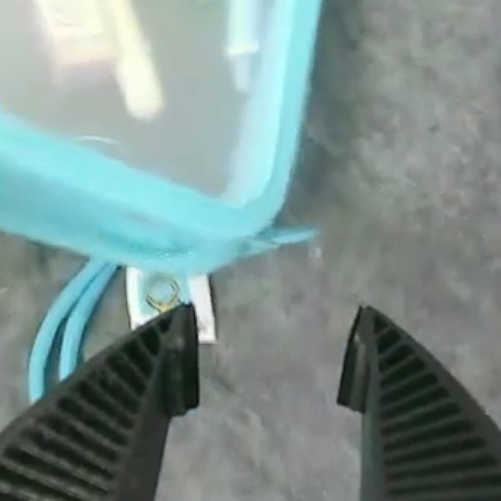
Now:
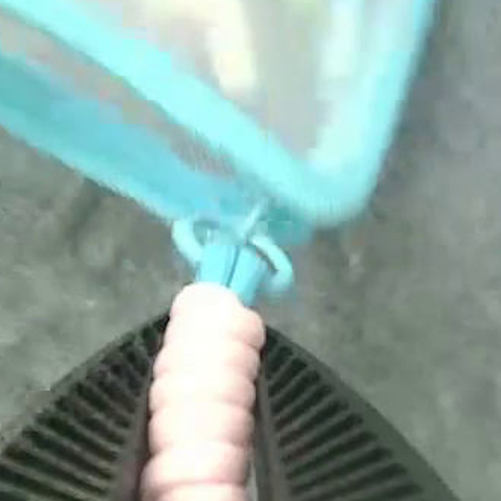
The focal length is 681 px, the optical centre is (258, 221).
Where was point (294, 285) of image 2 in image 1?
[259, 279]
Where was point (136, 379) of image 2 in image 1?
on the gripper
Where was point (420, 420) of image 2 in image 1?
hidden
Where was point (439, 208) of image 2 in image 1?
[405, 186]
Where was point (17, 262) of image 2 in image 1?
out of view
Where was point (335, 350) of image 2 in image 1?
[301, 337]
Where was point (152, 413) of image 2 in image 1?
out of view
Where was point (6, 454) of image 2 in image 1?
on the gripper
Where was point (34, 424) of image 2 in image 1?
on the gripper
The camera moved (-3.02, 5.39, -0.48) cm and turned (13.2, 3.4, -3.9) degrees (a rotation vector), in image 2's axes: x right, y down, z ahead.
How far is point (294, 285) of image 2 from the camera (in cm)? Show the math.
Match in image 1: (259, 279)
Lens distortion: small
Without the rotation = (259, 279) rotated by (-13.2, -3.4, 3.9) degrees = (208, 442)
Shift in y = 442 - 285 = 157 px
Pixels from centre = 442 - 221 = 221 px
Depth = (focal length · move down - pixels from centre · move ahead) / shift = (681 · 5.39 - 221 · (-0.48)) / 157 = (3670.59 - (-106.08)) / 157 = 3776.67 / 157 = 24.1 cm
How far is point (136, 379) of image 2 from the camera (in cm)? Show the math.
Match in image 1: it moves with the camera, so can't triangulate
Estimated depth ≈ 11.1 cm
